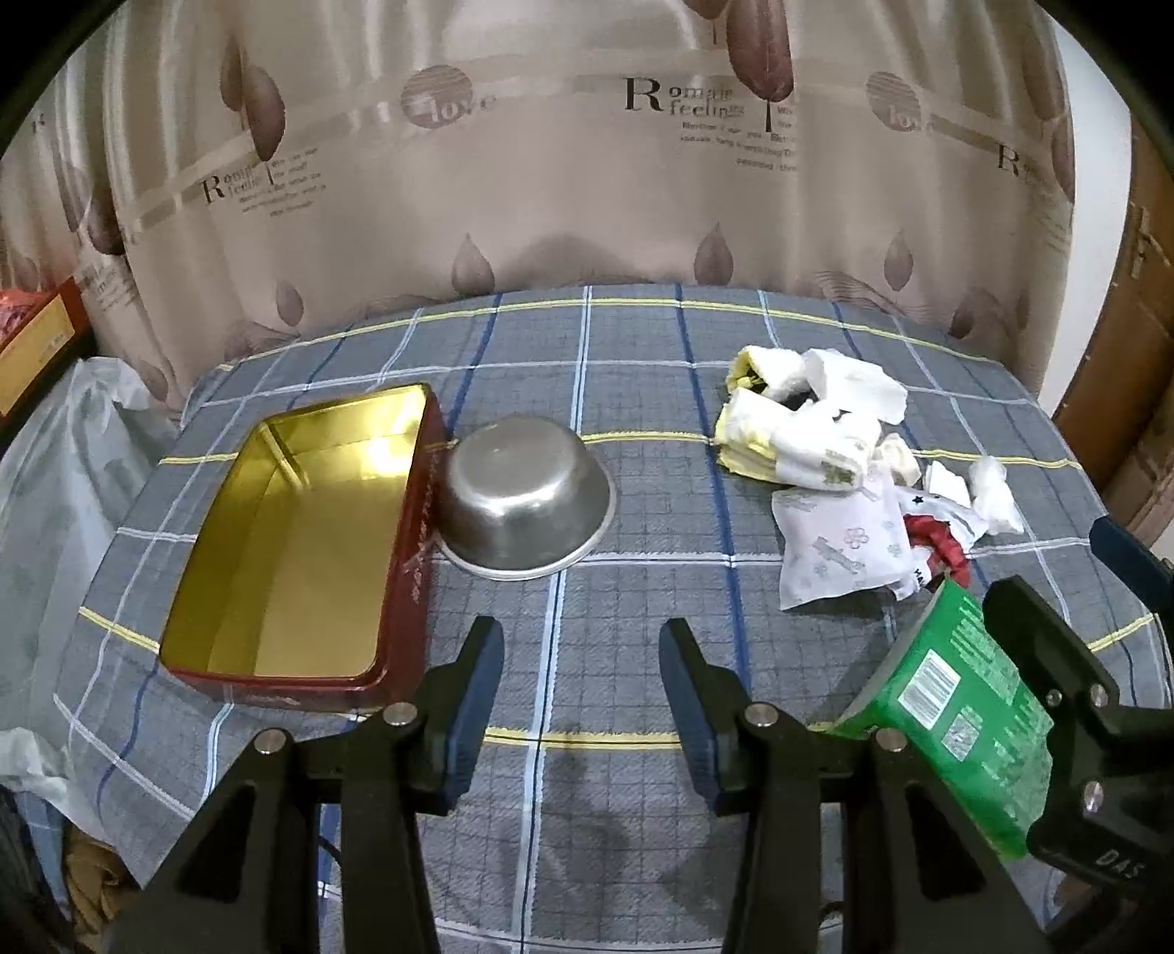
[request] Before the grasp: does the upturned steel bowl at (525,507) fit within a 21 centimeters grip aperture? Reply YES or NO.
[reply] YES
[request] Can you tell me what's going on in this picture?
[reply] Black gripper jaws reach over a table with a checked cover, where an open gold-lined container, a shiny metal bowl, a green package and a pile of crumpled white items are laid out.
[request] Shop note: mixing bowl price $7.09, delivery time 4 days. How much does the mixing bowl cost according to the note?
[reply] $7.09
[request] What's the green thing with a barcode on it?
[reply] A green box or packet
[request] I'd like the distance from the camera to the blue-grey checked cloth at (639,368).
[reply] Seen from the camera, the blue-grey checked cloth at (639,368) lies at a depth of 39.8 centimeters.
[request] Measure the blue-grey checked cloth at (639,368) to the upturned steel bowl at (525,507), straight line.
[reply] The estimated distance from the upturned steel bowl at (525,507) to the blue-grey checked cloth at (639,368) is 21.1 centimeters.
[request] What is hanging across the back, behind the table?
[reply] It is a beige curtain printed with brown leaf shapes and words.
